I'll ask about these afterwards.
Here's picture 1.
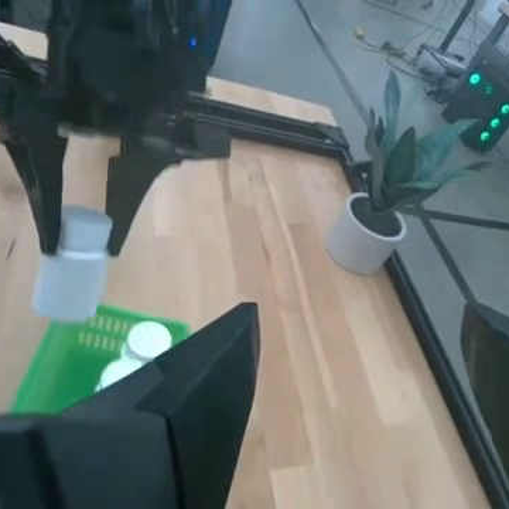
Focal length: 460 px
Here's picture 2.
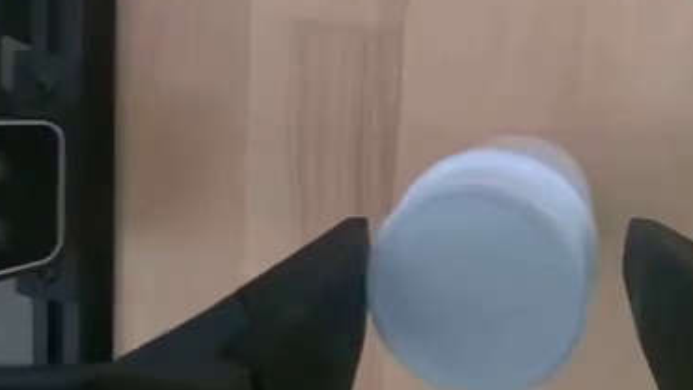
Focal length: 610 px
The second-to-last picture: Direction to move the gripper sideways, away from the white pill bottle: right.
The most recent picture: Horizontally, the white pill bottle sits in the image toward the right.
